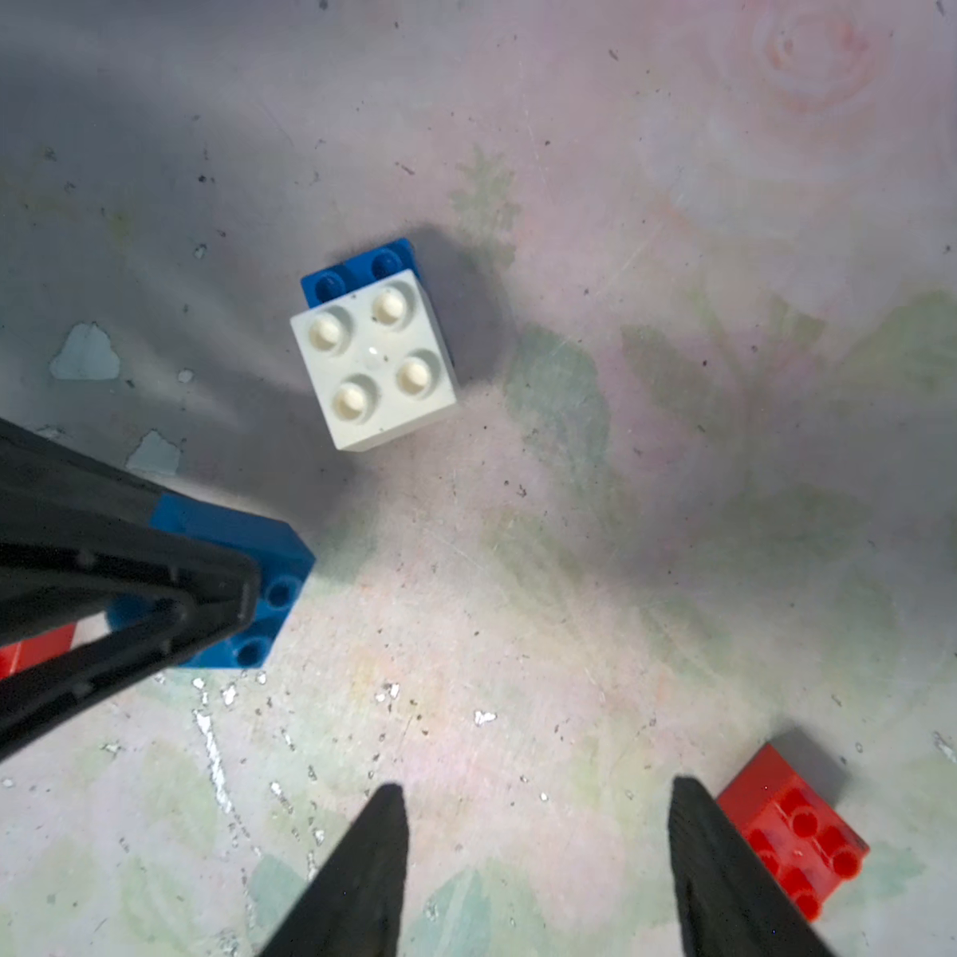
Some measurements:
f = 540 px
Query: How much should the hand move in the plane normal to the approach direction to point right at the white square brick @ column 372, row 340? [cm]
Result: Left 3.8 cm, up 6.0 cm
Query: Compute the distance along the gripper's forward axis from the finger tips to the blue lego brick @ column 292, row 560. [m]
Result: Roughly 0.048 m
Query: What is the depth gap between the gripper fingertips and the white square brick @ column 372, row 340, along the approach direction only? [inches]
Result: Roughly 2.7 in
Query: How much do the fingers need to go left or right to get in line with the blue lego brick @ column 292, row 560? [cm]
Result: Left 5.7 cm
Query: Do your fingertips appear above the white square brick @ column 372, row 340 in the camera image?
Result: No
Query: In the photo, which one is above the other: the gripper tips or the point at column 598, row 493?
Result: The point at column 598, row 493
